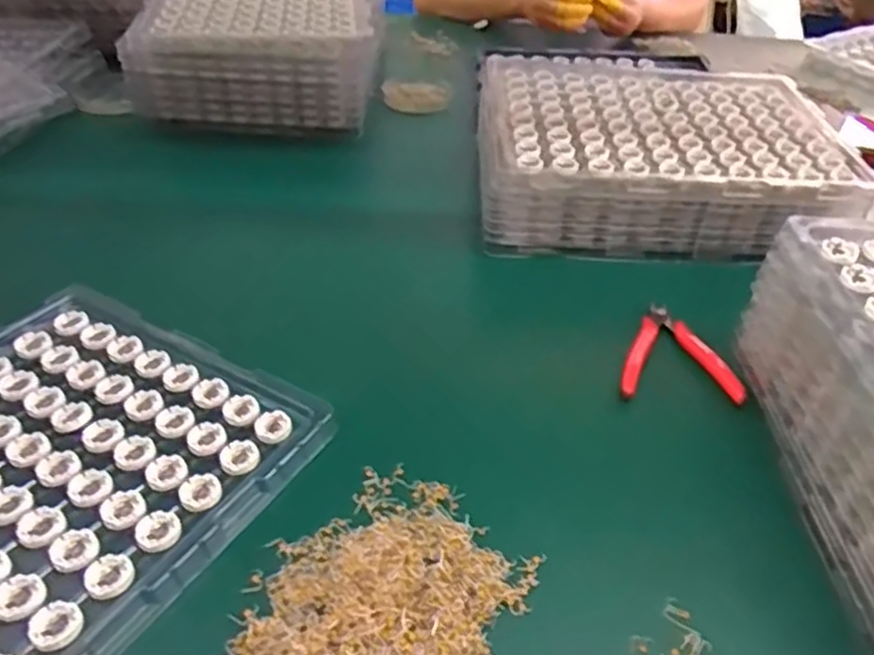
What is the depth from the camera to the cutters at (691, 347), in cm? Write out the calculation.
Edges: (618, 385), (745, 386)
Actual size across the view ≈ 10.0 cm
Size in the image = √((745 − 618)² + (386 − 385)²) = 127 px
Focal length ≈ 680 px
Depth = focal length × actual size / size in the image = 680 × 10.0 / 127 = 53.5 cm
